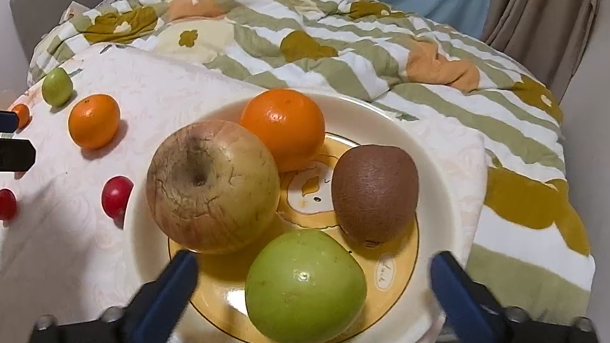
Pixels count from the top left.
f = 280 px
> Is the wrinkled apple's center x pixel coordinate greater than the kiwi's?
no
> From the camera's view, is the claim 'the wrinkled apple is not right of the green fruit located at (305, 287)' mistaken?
no
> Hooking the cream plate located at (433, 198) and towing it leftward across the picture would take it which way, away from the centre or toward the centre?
toward the centre
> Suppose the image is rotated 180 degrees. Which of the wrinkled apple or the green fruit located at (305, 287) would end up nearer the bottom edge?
the wrinkled apple
